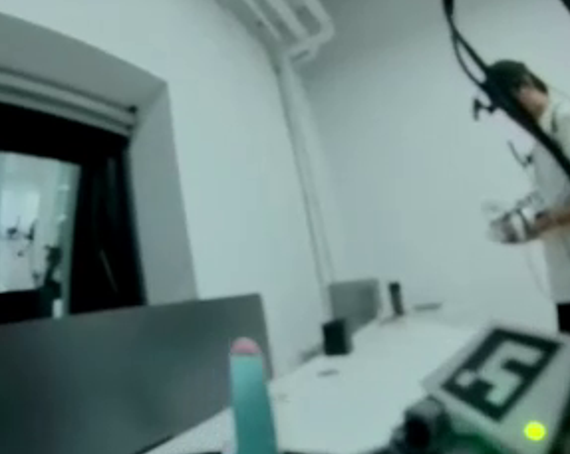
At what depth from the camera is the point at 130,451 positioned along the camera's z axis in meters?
0.332

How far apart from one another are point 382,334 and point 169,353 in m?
0.947

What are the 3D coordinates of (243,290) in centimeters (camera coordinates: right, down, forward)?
(-14.1, 21.4, 99.4)

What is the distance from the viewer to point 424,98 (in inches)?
74.70

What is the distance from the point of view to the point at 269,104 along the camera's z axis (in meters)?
1.799

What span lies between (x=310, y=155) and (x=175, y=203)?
1.229 m

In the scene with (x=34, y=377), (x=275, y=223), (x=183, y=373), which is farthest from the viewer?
(x=275, y=223)

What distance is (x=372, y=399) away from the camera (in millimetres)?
504

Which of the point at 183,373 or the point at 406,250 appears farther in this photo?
the point at 406,250

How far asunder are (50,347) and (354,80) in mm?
2336

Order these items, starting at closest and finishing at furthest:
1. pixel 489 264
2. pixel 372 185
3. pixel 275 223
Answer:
pixel 275 223 < pixel 489 264 < pixel 372 185

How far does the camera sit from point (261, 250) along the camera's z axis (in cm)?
119.0

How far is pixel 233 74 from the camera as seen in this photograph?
147.9 cm

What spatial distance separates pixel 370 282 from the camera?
156.8 centimetres

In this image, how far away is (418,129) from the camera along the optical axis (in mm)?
1897

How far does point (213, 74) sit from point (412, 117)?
1.280m

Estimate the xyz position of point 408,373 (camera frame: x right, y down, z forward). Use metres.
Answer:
(0.296, 0.327, 0.619)

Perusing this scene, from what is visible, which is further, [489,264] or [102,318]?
[489,264]

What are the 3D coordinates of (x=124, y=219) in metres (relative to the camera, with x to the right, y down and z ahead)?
(-0.547, -0.047, 0.954)

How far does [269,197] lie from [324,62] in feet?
4.782

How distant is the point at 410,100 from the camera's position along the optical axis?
1.938 metres

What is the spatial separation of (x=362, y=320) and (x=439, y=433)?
1310 millimetres

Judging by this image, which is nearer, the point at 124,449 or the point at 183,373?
the point at 124,449
